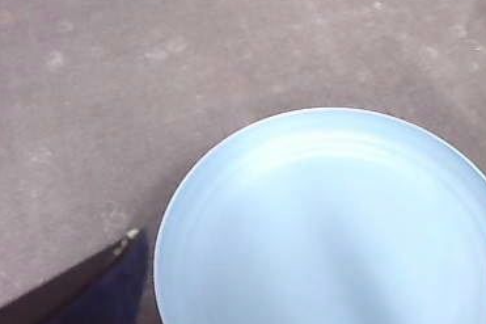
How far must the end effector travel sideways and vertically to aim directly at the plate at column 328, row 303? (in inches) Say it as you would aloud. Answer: right: zero inches, down: five inches
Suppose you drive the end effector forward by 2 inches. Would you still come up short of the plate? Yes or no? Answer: yes
